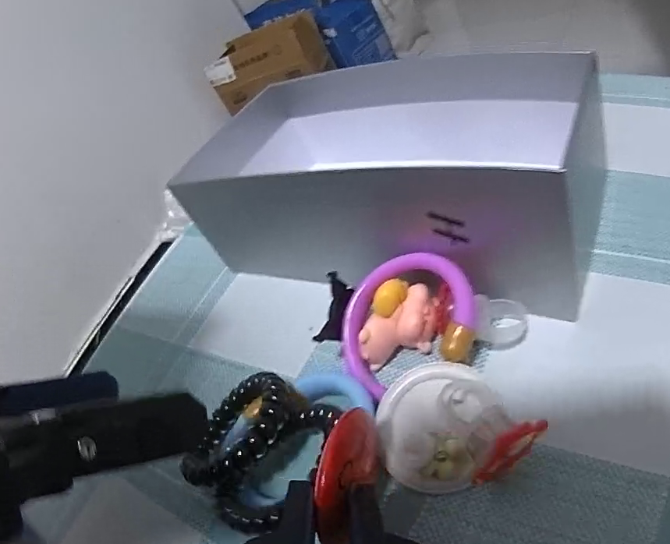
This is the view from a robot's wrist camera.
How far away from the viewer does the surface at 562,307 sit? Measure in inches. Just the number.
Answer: 6.0
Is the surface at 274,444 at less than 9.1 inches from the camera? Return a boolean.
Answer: true
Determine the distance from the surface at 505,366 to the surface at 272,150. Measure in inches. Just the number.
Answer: 7.3
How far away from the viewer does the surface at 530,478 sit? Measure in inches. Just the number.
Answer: 4.8
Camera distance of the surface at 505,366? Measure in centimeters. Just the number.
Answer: 15.3
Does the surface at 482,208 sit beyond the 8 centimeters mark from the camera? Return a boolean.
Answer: true
